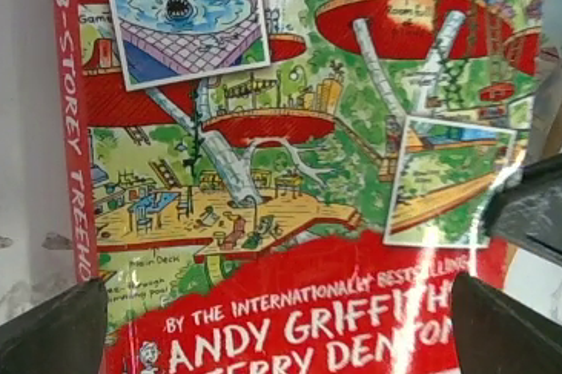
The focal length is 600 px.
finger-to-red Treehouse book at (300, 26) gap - 66 mm.
